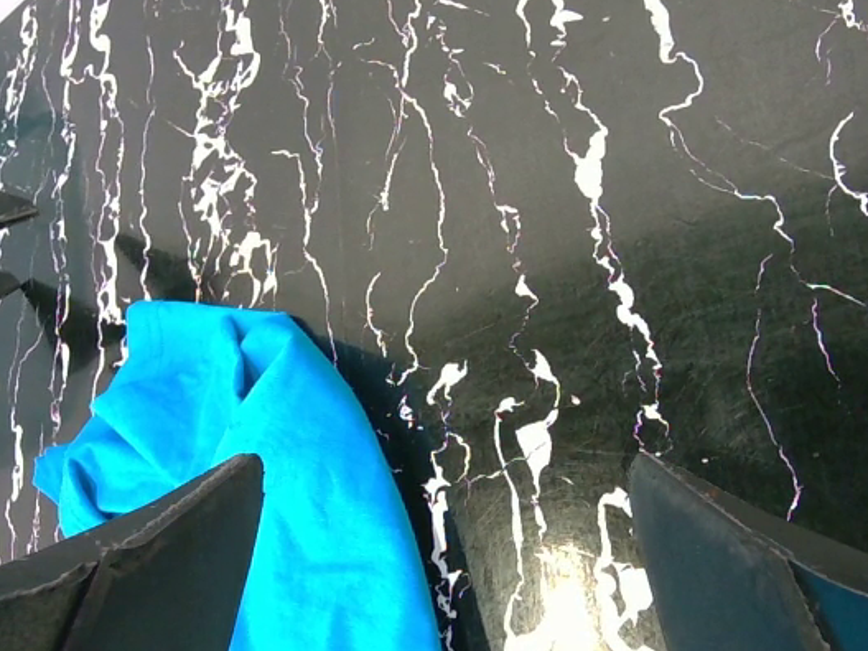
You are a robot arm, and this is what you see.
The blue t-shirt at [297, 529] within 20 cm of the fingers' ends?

Yes.

